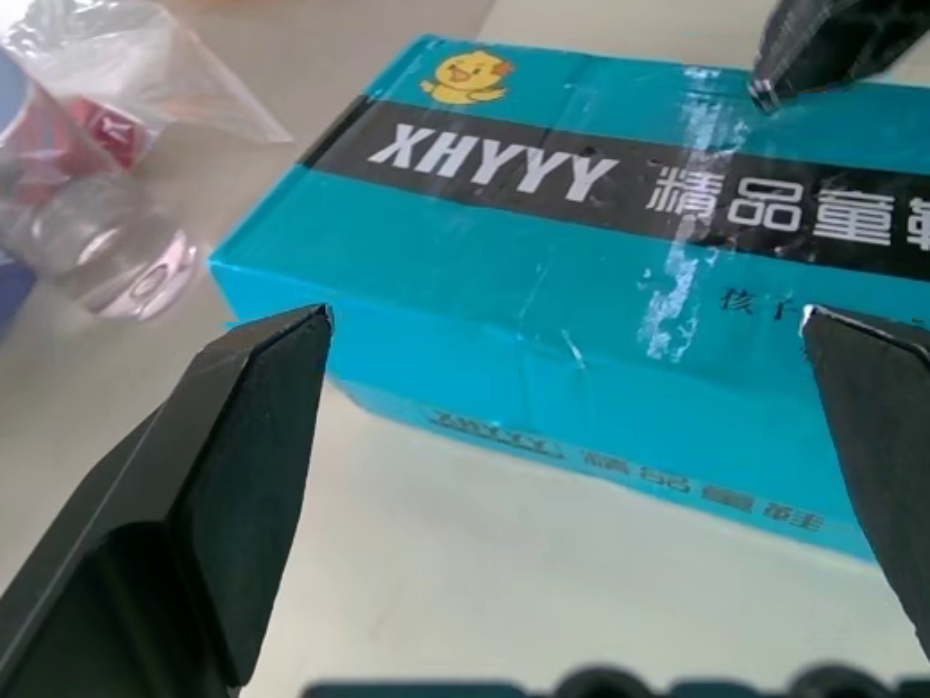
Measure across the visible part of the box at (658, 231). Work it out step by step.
Physical span: about 13.3 cm
Opposite edges: (633, 485), (676, 65)
Span in the image = sqrt((676 - 633)^2 + (485 - 65)^2) = 422 px
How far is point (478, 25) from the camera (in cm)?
38.7
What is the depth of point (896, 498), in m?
0.080
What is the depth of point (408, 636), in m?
0.233
